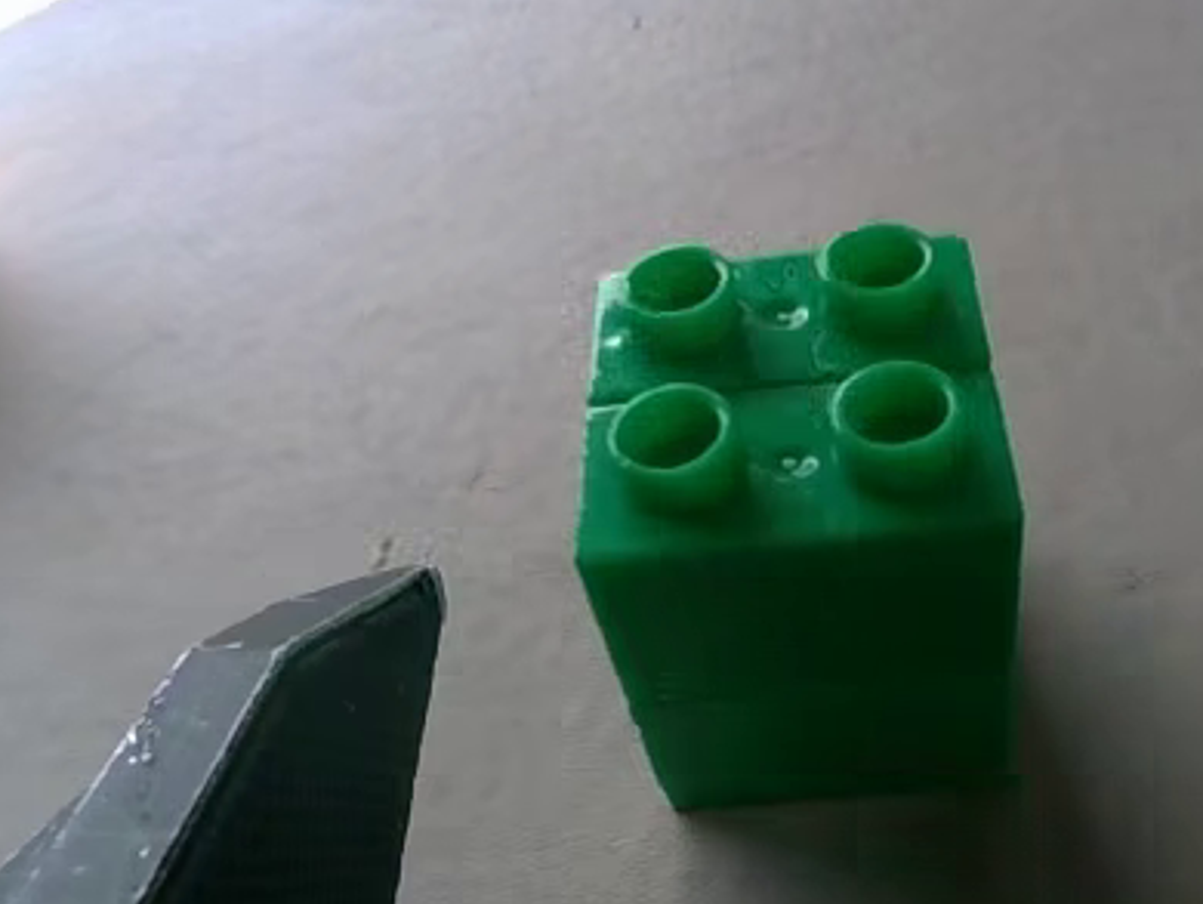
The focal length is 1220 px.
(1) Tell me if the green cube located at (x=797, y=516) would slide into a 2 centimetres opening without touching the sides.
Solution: no
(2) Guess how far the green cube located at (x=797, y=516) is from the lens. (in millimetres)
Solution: 92
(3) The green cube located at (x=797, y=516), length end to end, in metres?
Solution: 0.05
